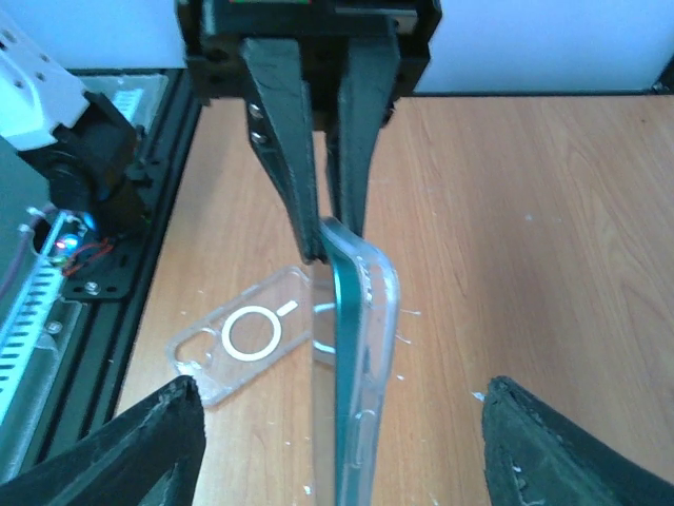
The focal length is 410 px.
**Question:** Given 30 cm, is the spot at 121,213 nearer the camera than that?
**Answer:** no

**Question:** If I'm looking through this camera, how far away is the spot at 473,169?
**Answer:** 52 cm

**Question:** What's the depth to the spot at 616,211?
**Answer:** 48 cm

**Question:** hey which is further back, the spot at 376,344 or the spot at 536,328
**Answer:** the spot at 536,328

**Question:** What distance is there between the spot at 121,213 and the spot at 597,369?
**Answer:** 49 cm

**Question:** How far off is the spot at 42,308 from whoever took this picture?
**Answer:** 41 cm

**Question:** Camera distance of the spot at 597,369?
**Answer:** 37 cm

